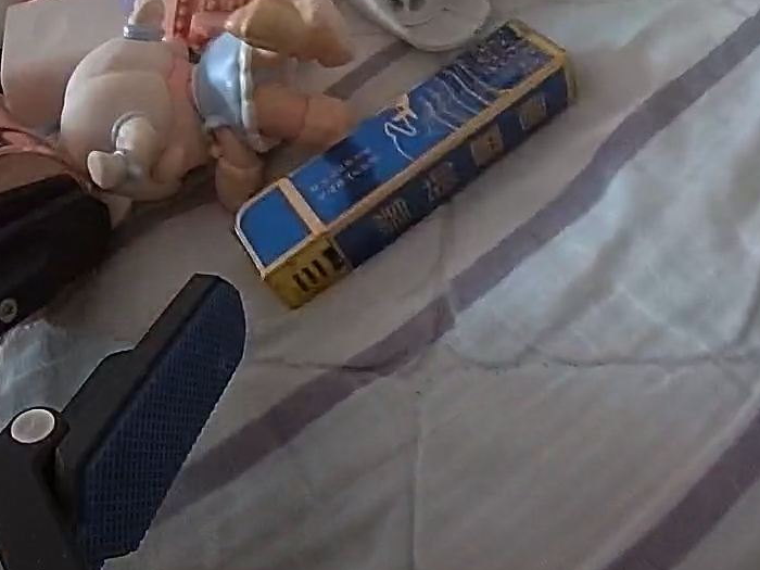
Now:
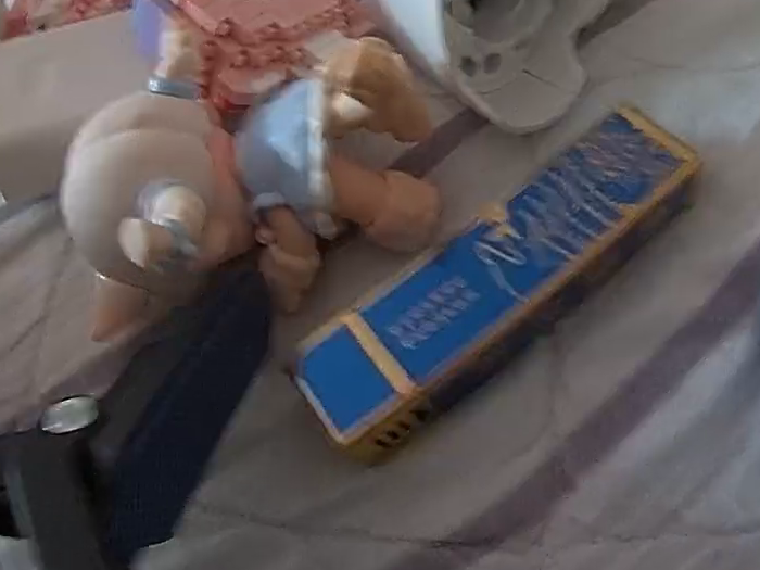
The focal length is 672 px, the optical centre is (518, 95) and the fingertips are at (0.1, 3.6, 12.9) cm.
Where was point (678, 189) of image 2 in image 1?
[552, 81]
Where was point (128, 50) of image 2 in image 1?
[116, 3]
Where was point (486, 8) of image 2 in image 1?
out of view
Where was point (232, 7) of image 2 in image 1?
out of view
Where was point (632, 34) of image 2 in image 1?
out of view
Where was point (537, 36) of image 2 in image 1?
out of view
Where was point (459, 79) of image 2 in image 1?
[387, 16]
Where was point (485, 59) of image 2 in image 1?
out of view
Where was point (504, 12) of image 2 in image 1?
out of view
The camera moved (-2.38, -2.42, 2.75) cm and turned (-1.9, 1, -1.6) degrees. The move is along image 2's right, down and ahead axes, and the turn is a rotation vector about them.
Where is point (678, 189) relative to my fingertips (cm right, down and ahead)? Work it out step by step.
Same point in image 1: (552, 81)
Lens distortion: small
With the camera's turn undone = (552, 81) rotated by (1.9, -1, 1.6) degrees = (541, 59)
Shift in x = 541 - 678 = -137 px
Pixels from centre = 541 - 518 = 23 px
Depth = (focal length * move right - pixels from centre * move ahead) / shift = (672 * (-2.38) - 23 * 2.75) / (-137) = (-1599.36 - 63.25) / (-137) = -1662.61 / (-137) = 12.1 cm
Right of the camera = (x - centre x) * depth / focal length = (678 - 518) * 12.1 / 672 = 2.9 cm
Down from the camera = (y - centre y) * depth / focal length = (189 - 95) * 12.1 / 672 = 1.7 cm
From the fingertips = (right, down, depth) - fingertips = (2.9, 1.7, 12.1) - (0.1, 3.6, 12.9) = (2.8, -1.9, -0.8) cm
Would the fingertips close on that exact spot? no
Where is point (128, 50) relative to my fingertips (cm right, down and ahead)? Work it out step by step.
Same point in image 1: (116, 3)
Lens distortion: too large to triangulate
Depth by eye: about 14.2 cm
Right of the camera: about -9.4 cm
Down from the camera: about -1.1 cm
From the fingertips = (right, down, depth) - fingertips = (-9.4, -1.1, 14.2) - (0.1, 3.6, 12.9) = (-9.5, -4.7, 1.3) cm
Would the fingertips close on that exact spot? no
